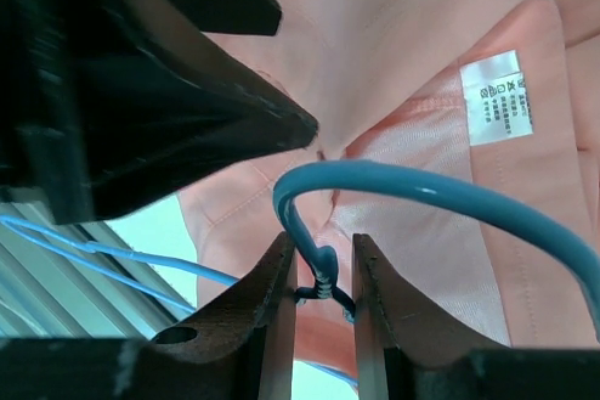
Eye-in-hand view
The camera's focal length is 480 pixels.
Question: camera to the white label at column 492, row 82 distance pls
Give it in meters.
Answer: 0.237 m or so.

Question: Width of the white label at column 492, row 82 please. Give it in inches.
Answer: Something like 1.1 in.

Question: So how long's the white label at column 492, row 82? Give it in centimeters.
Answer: That's around 4.2 cm.

